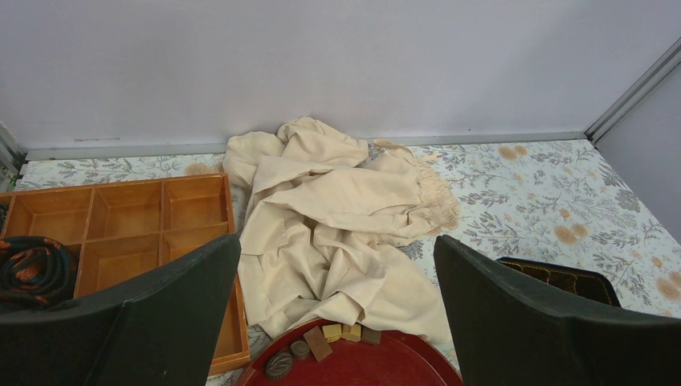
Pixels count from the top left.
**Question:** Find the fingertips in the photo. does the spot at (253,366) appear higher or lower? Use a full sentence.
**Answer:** The spot at (253,366) is lower in the photo.

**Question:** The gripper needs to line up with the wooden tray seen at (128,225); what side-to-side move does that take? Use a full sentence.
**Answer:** Lining my fingers up with the wooden tray seen at (128,225) takes a sideways move of 29.4 cm to the left.

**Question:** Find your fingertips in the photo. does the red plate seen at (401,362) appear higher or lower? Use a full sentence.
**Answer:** The red plate seen at (401,362) is lower in the photo.

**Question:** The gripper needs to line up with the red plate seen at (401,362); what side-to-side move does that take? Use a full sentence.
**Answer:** Lining my fingers up with the red plate seen at (401,362) takes a sideways move of 7.5 cm to the right.

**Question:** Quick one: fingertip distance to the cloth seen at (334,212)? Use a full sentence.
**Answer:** The gap between the jaw tips and the cloth seen at (334,212) is about 33.6 cm.

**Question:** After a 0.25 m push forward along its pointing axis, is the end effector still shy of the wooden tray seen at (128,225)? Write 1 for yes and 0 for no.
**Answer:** 0

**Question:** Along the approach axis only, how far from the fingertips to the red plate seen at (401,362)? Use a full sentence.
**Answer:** In the pointing direction, the distance still to close between the jaws and the red plate seen at (401,362) is 3.6 cm.

